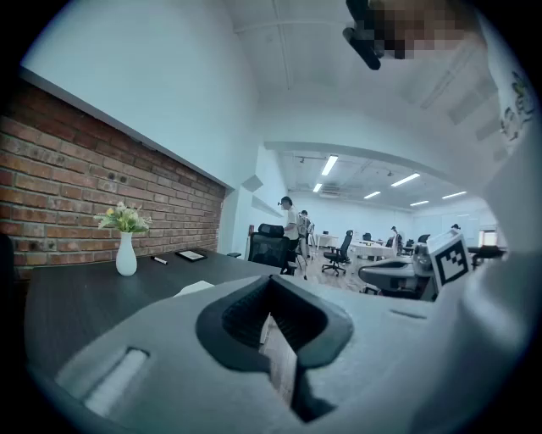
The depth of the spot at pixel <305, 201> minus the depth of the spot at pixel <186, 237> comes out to 14.0 ft.
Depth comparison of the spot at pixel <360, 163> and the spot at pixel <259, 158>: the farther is the spot at pixel <360, 163>.
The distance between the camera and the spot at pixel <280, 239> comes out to 5.5 ft.
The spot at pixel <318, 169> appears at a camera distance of 12.8 ft.
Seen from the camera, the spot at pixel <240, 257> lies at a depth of 5.4 ft.
